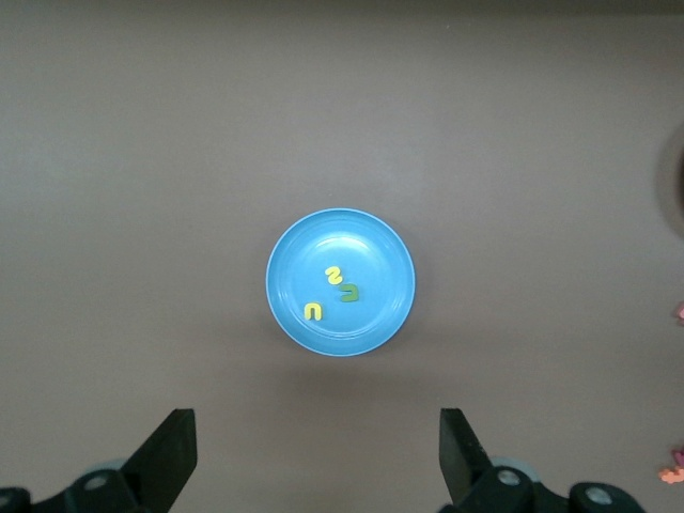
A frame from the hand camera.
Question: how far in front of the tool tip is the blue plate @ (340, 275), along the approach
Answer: 403 millimeters

